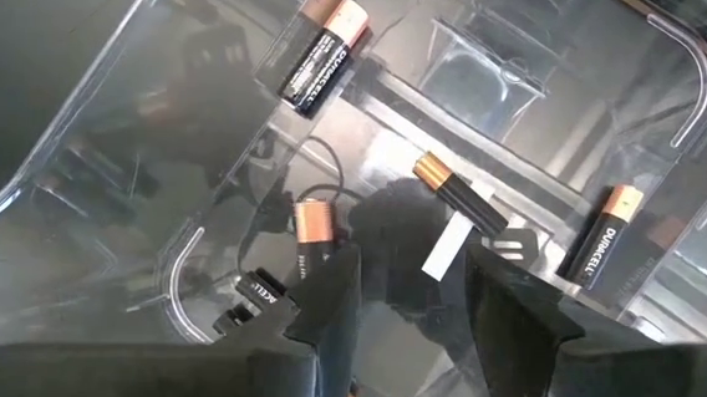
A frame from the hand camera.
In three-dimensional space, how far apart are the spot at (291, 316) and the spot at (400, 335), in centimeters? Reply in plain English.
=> The spot at (291, 316) and the spot at (400, 335) are 11.2 cm apart.
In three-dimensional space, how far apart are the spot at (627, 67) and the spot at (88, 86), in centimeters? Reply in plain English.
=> The spot at (627, 67) and the spot at (88, 86) are 23.8 cm apart.
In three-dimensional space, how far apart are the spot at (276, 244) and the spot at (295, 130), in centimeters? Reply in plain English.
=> The spot at (276, 244) and the spot at (295, 130) are 5.1 cm apart.
